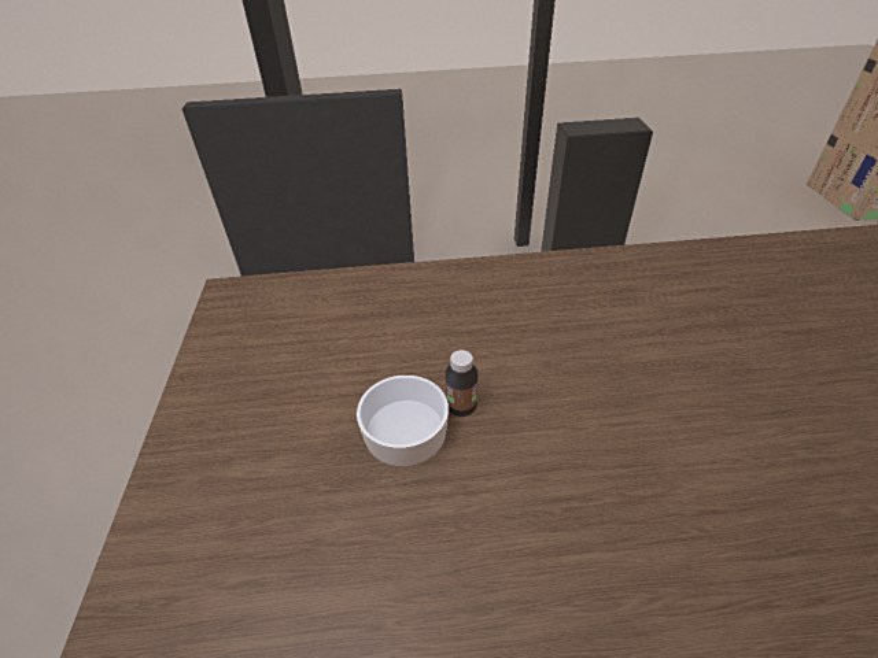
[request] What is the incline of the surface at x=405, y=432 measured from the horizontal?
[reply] 0 degrees.
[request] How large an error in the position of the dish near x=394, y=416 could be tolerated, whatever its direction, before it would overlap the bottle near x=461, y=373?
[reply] 0.9 cm.
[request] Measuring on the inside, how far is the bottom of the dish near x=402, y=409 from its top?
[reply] 4.8 cm.
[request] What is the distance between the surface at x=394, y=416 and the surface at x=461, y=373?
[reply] 13.0 cm.
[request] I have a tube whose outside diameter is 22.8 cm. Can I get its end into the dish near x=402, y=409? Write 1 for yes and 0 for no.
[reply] 0
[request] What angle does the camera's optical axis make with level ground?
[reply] 43 degrees.
